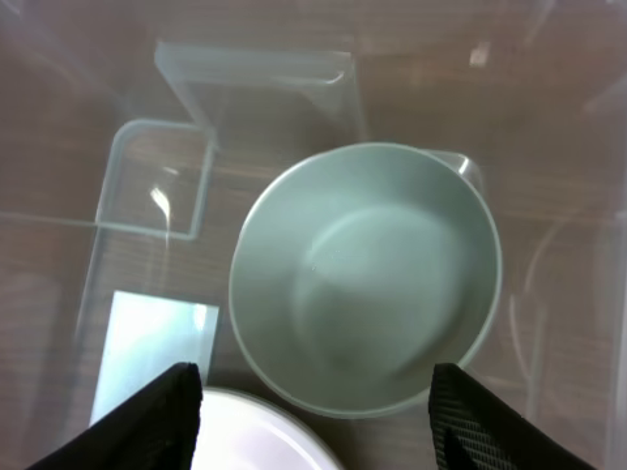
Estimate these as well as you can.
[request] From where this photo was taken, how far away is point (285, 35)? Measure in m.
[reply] approximately 0.276 m
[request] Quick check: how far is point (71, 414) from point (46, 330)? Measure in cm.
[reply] approximately 5.8 cm
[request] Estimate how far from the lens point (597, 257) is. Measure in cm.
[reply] approximately 24.2 cm
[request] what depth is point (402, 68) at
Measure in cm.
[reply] approximately 27.4 cm
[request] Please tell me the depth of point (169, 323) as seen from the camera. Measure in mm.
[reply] approximately 266 mm
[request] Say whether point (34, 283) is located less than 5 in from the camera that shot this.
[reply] no
